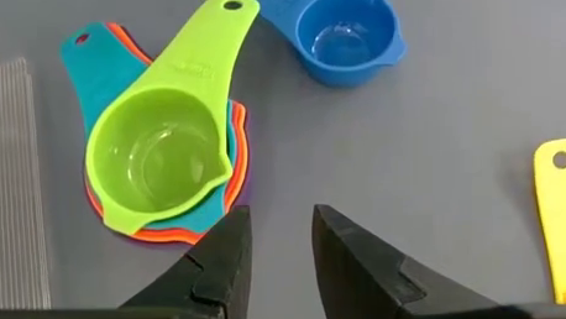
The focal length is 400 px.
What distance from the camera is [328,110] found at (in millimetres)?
257

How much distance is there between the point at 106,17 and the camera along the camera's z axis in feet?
0.934

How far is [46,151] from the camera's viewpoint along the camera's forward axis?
25.2 cm

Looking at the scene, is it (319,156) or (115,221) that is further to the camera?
(319,156)

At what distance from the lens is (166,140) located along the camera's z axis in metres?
0.199

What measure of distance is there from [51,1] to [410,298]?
33.2 cm

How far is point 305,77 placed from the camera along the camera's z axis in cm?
26.5

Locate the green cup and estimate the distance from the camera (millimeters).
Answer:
(162, 136), 199 millimeters

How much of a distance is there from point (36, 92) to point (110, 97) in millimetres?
115

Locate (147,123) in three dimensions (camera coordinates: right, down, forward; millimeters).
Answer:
(-67, -18, 194)

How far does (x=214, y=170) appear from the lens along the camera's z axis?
181mm

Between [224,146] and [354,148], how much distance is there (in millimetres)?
98

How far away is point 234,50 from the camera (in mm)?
199

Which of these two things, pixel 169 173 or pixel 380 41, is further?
pixel 380 41

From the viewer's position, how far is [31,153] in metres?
0.251

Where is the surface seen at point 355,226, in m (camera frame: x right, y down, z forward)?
(0.016, 0.015, 0.092)

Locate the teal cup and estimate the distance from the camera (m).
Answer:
(94, 68), 0.201 m

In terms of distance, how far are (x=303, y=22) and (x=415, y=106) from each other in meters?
0.087

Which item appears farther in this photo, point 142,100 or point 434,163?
point 434,163
